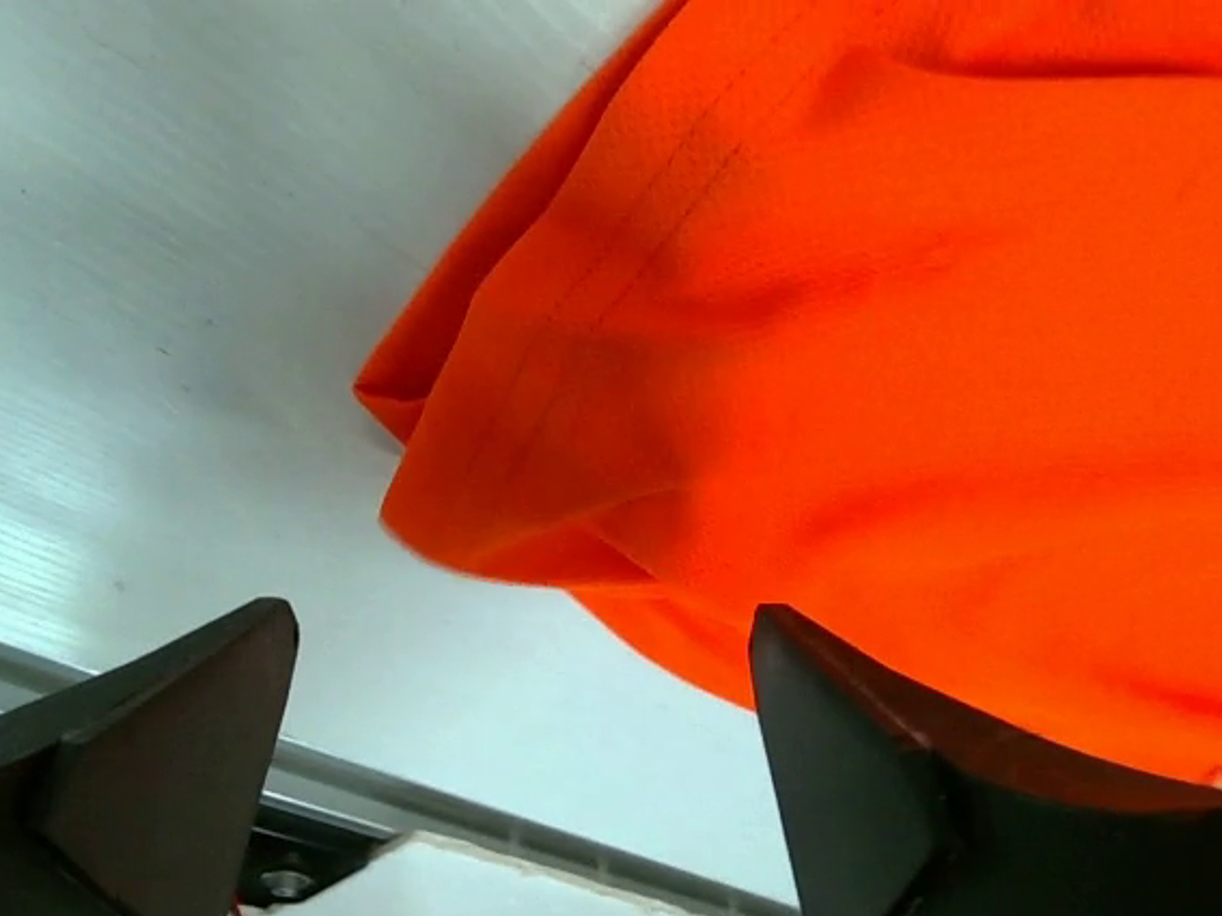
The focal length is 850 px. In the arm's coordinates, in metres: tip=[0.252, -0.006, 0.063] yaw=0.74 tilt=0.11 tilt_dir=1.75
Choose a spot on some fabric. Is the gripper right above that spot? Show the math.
Fabric: pixel (850, 317)
Where the gripper would land: (513, 465)
Offset right in the picture ≈ 0.065 m
Offset up in the picture ≈ 0.033 m
Picture right, in the arm's axes = (cos(yaw), sin(yaw)) = (cos(0.74), sin(0.74)) = (0.738, 0.674)
Picture up, in the arm's axes = (-sin(yaw), cos(yaw)) = (-0.674, 0.738)
Move = offset right × picture right + offset up × picture up = 0.065 × (0.738, 0.674) + 0.033 × (-0.674, 0.738) = (0.026, 0.068) m
Target = tip + move = (0.252, -0.006) + (0.026, 0.068) = (0.278, 0.062) m
Distance to move = √(0.026² + 0.068²) = 0.073 m
Lined up (within 0.02 m)? 0.073 ≥ 0.02, so no
